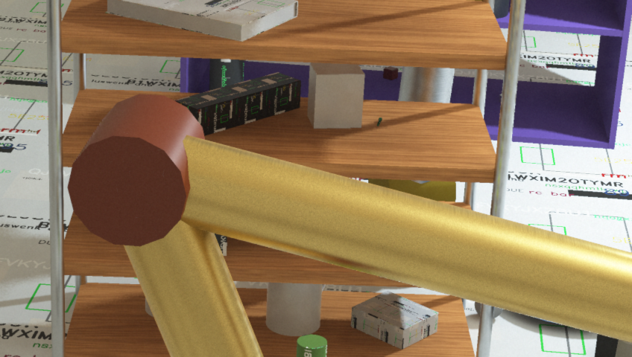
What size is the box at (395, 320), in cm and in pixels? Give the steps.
Real size: about 10.2 cm
Edge pixels: (358, 304), (430, 335)
Size in pixels = sqrt((430 - 358)^2 + (335 - 304)^2) = 78 px
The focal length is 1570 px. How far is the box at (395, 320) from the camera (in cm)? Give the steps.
Distance = focal length * real size / size in pixels = 1570 * 10.2 / 78 = 205.3 cm
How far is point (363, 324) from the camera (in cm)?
204.3
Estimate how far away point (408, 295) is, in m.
2.155
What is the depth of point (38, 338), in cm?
202.4
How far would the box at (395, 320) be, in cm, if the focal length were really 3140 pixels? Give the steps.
Distance = focal length * real size / size in pixels = 3140 * 10.2 / 78 = 410.6 cm
